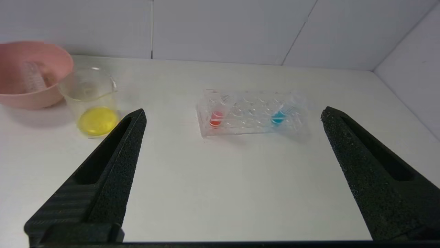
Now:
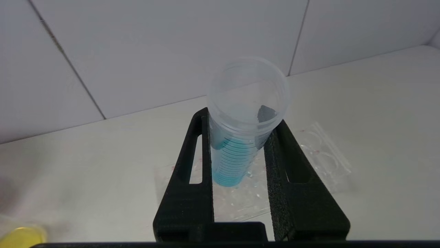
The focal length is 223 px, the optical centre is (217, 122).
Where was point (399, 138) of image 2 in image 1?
hidden
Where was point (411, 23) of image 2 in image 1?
[364, 53]
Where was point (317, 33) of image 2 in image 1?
[308, 40]
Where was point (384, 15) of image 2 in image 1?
[349, 42]
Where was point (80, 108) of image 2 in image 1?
[142, 44]
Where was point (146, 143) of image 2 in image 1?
[183, 81]
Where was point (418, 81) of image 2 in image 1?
[359, 91]
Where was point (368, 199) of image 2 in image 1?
[316, 142]
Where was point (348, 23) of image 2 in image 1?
[327, 40]
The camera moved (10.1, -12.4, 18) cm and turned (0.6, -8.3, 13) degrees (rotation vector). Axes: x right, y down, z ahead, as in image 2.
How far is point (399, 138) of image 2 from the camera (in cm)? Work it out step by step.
In image 1: hidden, so can't triangulate
Depth ≈ 39.0 cm
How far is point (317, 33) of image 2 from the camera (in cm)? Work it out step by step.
In image 1: (308, 40)
Lens distortion: small
With the camera's turn undone = (308, 40) rotated by (-0.6, 8.3, -13) degrees = (325, 14)
Parallax in y = 14 - 33 = -19 px
Pixels from centre = 14 - 122 = -108 px
Depth = (focal length * move down - pixels from centre * move ahead) / parallax = (223 * (-12.4) - (-108) * 18) / (-19) = (-2765.2 - (-1944)) / (-19) = -821.2 / (-19) = 43.2 cm
